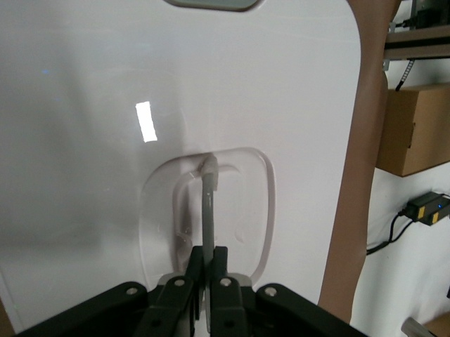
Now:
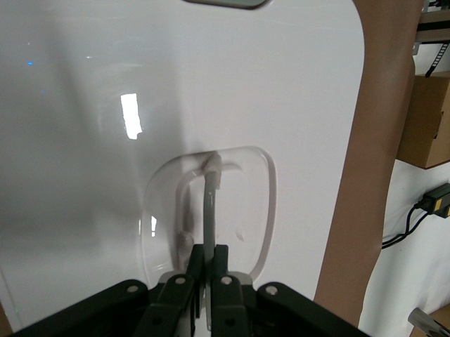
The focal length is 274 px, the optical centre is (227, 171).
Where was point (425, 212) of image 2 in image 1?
[410, 220]
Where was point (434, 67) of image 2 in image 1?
[402, 81]
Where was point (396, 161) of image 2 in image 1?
[375, 169]
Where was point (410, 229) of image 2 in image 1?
[394, 237]
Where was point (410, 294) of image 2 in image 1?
[401, 303]
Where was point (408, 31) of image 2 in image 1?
[377, 48]
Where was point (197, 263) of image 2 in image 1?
on the gripper
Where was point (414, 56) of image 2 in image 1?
[386, 71]
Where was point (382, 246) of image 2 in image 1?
[367, 253]
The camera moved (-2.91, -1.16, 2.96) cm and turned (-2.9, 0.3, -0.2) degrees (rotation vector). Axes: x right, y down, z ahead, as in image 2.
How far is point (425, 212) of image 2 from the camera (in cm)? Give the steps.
Same point in image 1: (410, 220)
Lens distortion: small
Without the rotation = (410, 220) rotated by (2.9, -0.3, 0.2) degrees = (406, 206)
Shift in x = 406 - 425 = -19 px
Pixels from centre = 406 - 227 = 179 px
Depth = (focal length * move right - pixels from centre * move ahead) / shift = (274 * (-2.91) - 179 * 2.96) / (-19) = (-797.34 - 529.84) / (-19) = -1327.18 / (-19) = 69.9 cm
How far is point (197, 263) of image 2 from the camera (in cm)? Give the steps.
Same point in image 1: it moves with the camera, so can't triangulate
Estimated depth ≈ 13.9 cm
